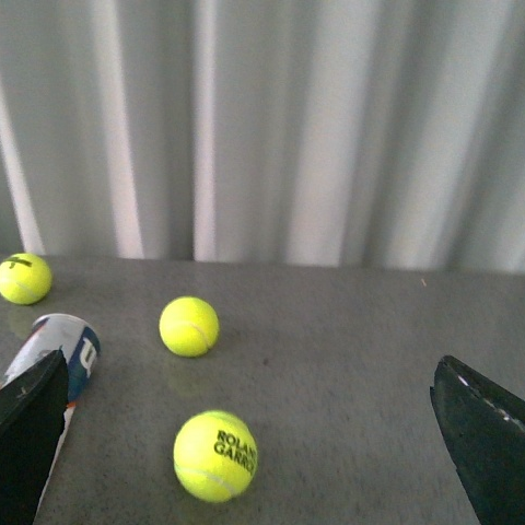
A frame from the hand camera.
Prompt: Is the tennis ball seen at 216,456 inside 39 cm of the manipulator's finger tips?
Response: Yes.

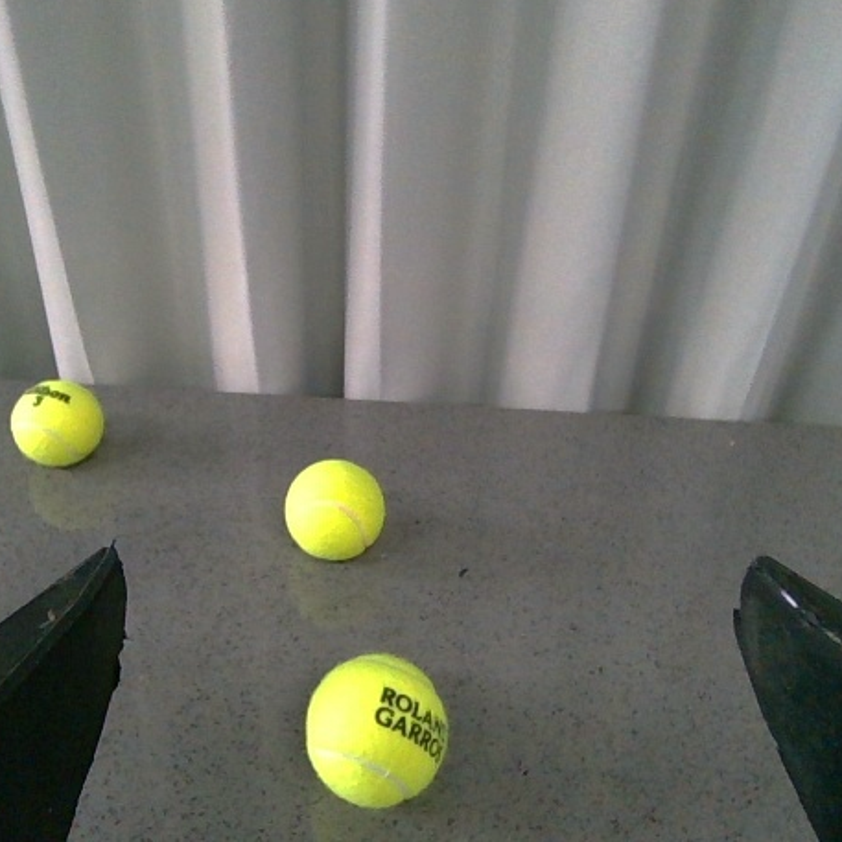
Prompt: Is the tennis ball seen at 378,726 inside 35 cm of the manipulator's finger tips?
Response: Yes.

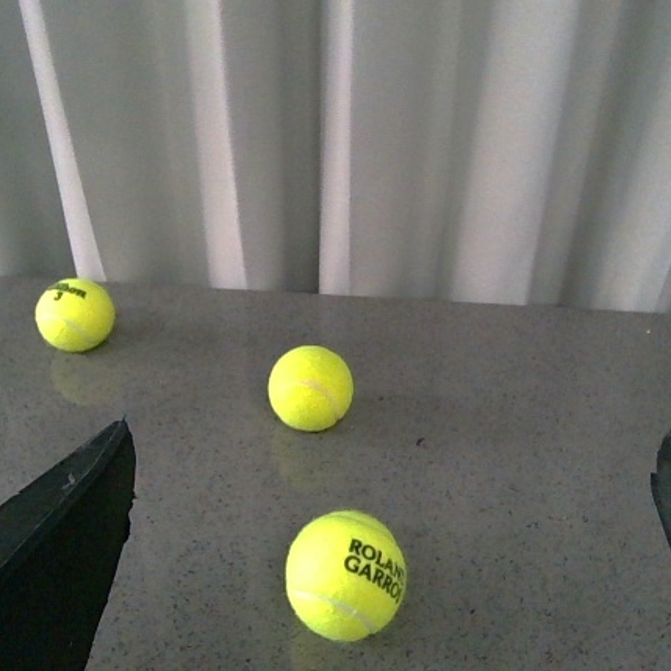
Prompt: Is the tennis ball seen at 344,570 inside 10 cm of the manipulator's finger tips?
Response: No.

